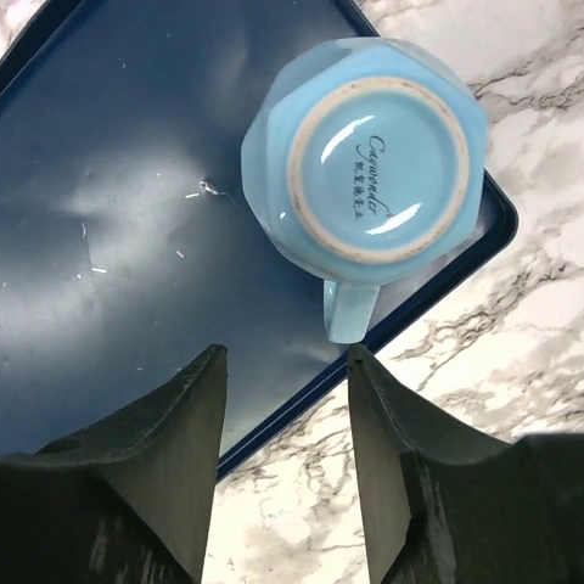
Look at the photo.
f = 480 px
(1) What should the robot do to move the mug located at x=364, y=149 to where the blue tray located at x=93, y=270 is? Give the distances along the camera's left/right, up/down and forward/back. I need it in cm. Roughly is fine.
Solution: left 12, down 3 and forward 12
(2) With an aperture of 5 cm, is the gripper wide enough for the mug? Yes or no?
Solution: no
